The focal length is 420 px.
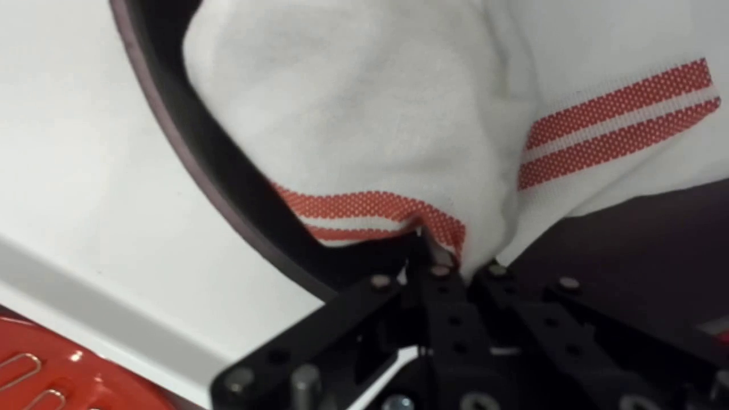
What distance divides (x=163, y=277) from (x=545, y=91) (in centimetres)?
22.0

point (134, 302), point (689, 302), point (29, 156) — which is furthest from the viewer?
point (134, 302)

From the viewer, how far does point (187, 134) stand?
15.4 centimetres

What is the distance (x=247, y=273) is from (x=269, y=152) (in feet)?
0.33

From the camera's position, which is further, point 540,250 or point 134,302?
point 134,302

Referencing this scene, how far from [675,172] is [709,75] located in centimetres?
4.5

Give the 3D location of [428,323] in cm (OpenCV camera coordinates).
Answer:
(1.5, 2.8, 10.0)

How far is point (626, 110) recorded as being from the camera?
0.19m

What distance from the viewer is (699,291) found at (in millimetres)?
178

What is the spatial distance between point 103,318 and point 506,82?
24.0 centimetres

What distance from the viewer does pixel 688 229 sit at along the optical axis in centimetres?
19.2

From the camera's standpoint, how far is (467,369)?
8.2 cm

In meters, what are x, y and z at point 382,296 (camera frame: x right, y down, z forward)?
(0.005, 0.025, 0.115)

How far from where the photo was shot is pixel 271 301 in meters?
0.24

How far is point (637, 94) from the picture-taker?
187 millimetres

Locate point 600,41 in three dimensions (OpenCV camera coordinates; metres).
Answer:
(0.101, -0.070, 0.178)

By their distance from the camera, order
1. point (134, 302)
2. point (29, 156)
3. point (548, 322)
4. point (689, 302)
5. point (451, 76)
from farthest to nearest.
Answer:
point (134, 302) > point (29, 156) > point (689, 302) > point (451, 76) > point (548, 322)

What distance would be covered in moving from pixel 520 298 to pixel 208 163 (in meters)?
0.12

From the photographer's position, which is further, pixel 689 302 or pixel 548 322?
pixel 689 302

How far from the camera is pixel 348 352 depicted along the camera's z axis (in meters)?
0.10

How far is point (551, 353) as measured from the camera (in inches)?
3.45

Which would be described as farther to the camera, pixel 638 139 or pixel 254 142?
pixel 638 139

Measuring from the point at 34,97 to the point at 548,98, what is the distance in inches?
9.41
